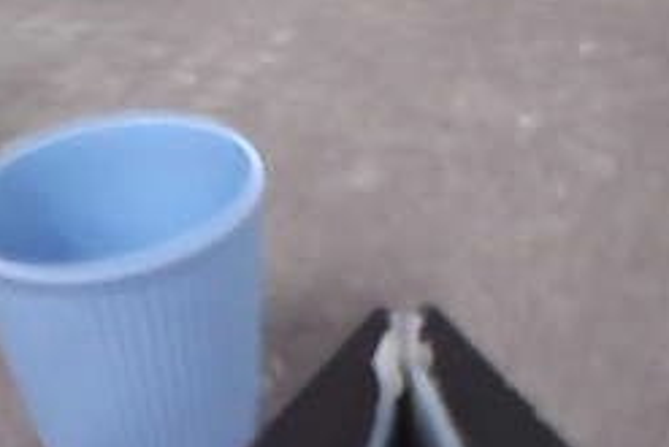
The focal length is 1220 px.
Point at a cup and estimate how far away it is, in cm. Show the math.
Position in the image: (128, 310)
Endpoints: (11, 368), (261, 257)
Size in the image = sqrt((261 - 11)^2 + (368 - 257)^2) = 274 px
Actual size: about 7.0 cm
Depth = focal length * actual size / size in the image = 1220 * 7.0 / 274 = 31.2 cm
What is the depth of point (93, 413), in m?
0.319
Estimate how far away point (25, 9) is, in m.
0.715
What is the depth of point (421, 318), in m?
0.122
